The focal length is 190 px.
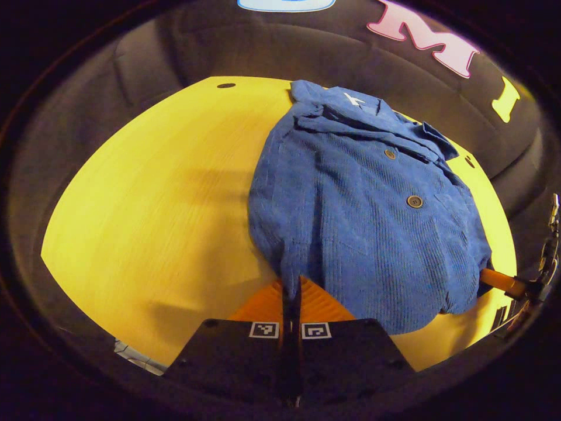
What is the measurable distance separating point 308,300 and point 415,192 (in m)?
0.218

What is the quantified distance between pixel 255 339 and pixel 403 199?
23.4 cm

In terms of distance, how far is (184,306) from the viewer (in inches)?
5.09

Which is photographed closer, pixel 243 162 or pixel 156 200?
pixel 156 200

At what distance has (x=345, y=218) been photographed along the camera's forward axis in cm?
18.0

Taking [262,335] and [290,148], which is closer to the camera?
[262,335]

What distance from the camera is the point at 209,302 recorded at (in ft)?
0.442

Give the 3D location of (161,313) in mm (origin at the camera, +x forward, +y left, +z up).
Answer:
(121, 112, -107)

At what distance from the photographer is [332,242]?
16.1 centimetres

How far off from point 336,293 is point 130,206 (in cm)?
25.6

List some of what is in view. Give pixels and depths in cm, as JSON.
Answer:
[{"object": "blue corduroy shirt", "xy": [361, 204], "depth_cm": 19.2}, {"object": "wooden table", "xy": [151, 193], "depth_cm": 19.6}]

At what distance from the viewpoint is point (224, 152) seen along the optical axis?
0.243 meters

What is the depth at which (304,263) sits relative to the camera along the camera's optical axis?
15.2 cm

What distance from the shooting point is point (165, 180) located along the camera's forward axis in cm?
20.9

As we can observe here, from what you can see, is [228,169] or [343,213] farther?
[228,169]

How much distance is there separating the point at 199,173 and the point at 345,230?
18.6 centimetres

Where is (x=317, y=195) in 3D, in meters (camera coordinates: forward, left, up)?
(0.199, -0.039, 0.018)

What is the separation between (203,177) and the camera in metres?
0.215
